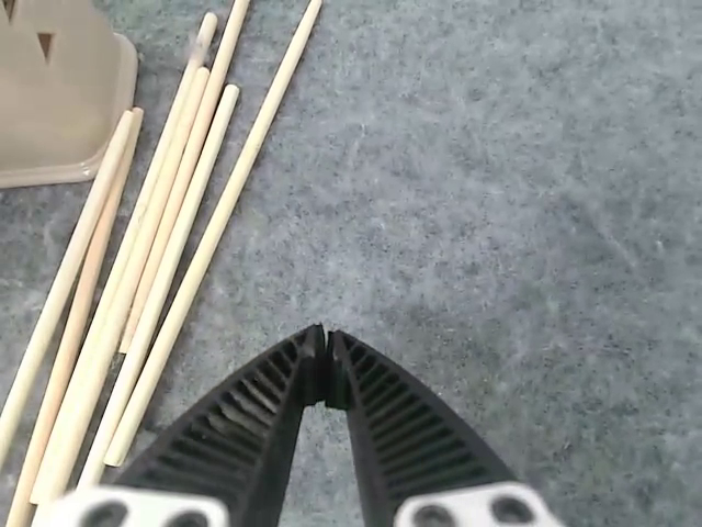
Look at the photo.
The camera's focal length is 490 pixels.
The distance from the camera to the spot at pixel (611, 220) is 0.169 metres.
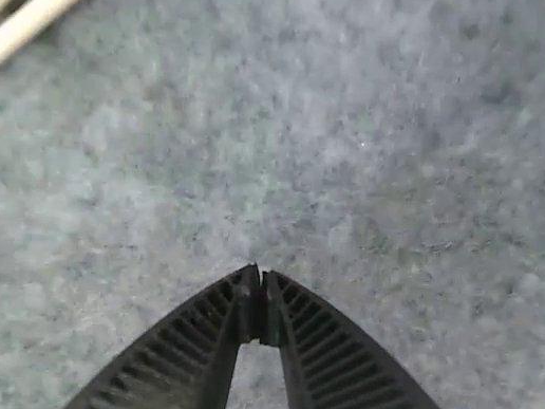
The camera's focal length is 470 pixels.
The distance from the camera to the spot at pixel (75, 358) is 0.136 metres.
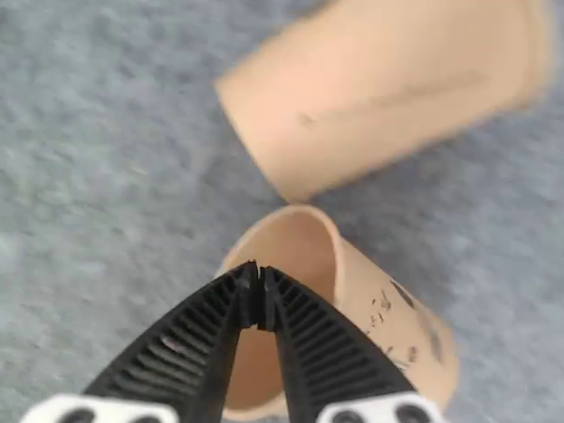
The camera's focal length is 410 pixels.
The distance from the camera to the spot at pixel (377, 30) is 0.114 metres.
